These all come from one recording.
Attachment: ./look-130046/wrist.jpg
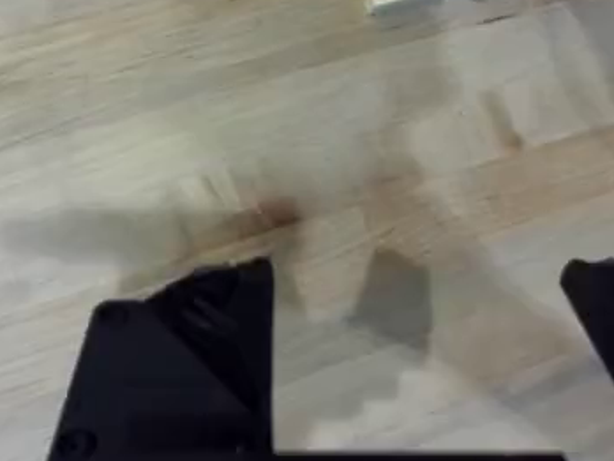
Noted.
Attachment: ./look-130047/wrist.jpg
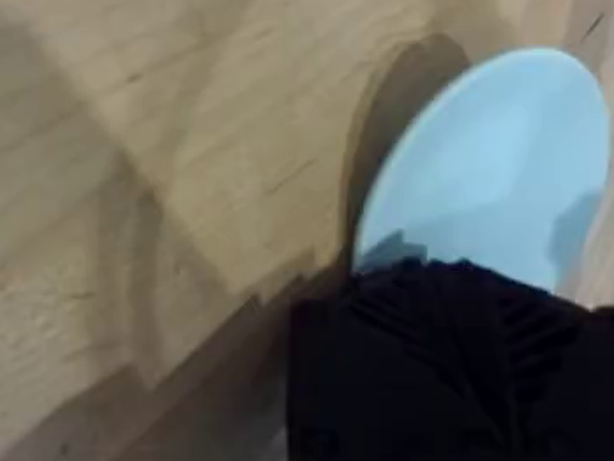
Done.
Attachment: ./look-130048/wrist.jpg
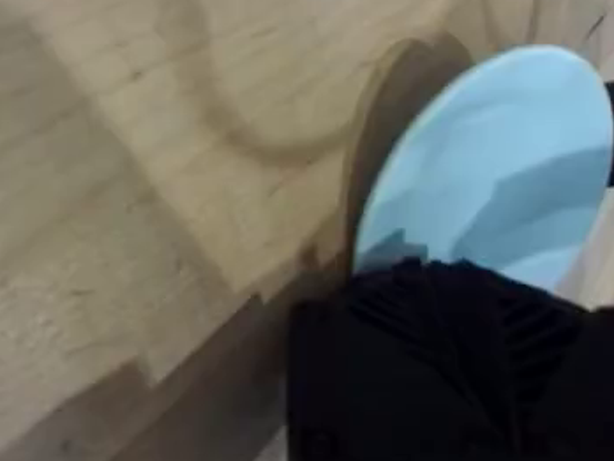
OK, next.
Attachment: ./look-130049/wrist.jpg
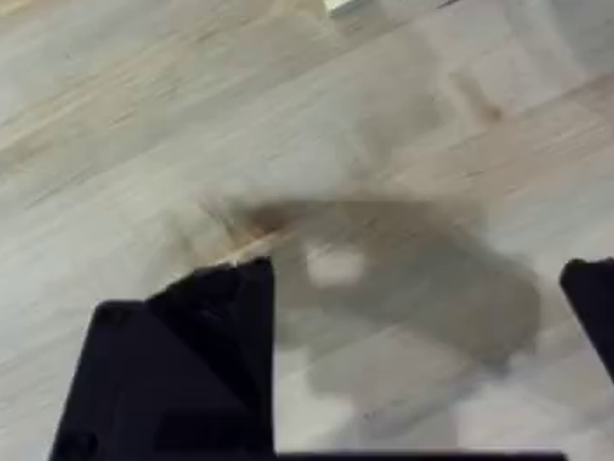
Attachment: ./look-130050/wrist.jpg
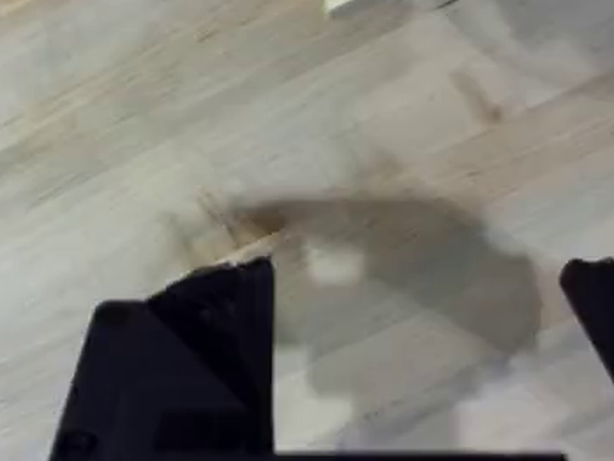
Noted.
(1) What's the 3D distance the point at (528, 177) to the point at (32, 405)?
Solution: 374 mm.
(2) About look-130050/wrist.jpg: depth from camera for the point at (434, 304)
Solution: 437 mm.
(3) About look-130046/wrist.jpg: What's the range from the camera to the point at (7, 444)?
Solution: 351 mm.
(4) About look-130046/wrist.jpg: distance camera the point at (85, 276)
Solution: 367 mm.
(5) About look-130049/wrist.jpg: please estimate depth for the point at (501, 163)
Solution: 442 mm.
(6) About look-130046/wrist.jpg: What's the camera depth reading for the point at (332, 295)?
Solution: 402 mm.
